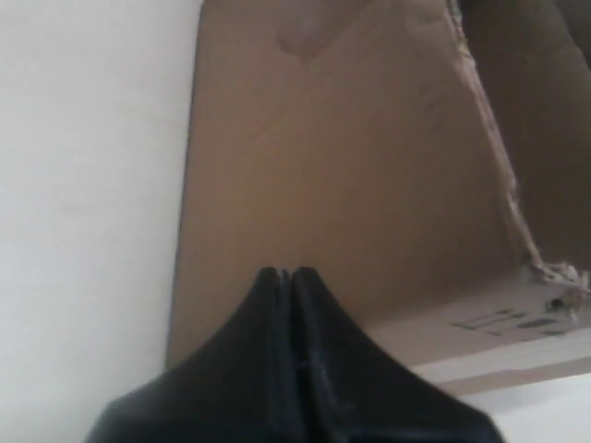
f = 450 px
Q1. What is the direct line distance between point (182, 382) and point (16, 404)?
A: 11.0 centimeters
B: 18.1 centimeters
A1. B

Q2. Depth of point (182, 382) from the viewer?
A: 6.3 centimeters
B: 4.5 centimeters
C: 8.9 centimeters
D: 3.2 centimeters
A2. A

Q3. Can you see whether point (103, 76) or point (39, 305) is farther from the camera?
A: point (39, 305)
B: point (103, 76)
A3. B

Q4. Along the optical axis, what's the offset from point (114, 324) to point (168, 213)?
A: 1.7 centimeters
B: 9.2 centimeters
C: 3.0 centimeters
D: 5.3 centimeters
A4. D

Q5. Which object has the greater depth, point (168, 341) or point (16, 404)?
A: point (16, 404)
B: point (168, 341)
A5. B

